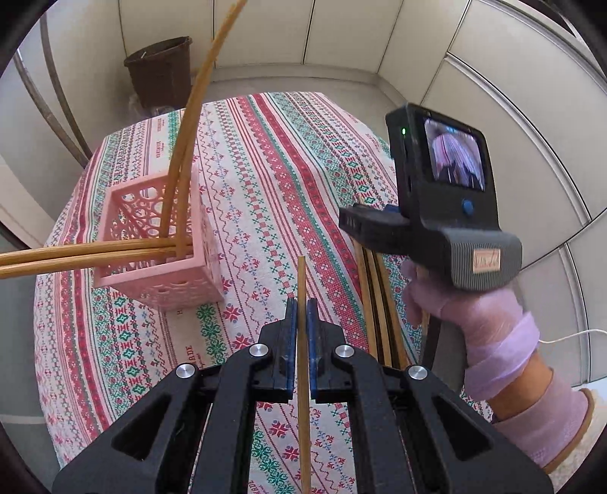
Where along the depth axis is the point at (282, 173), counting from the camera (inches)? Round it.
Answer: 10
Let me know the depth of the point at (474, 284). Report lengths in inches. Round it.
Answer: 4
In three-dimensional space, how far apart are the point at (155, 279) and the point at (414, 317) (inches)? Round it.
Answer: 7
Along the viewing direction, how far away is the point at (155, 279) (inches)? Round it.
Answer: 4
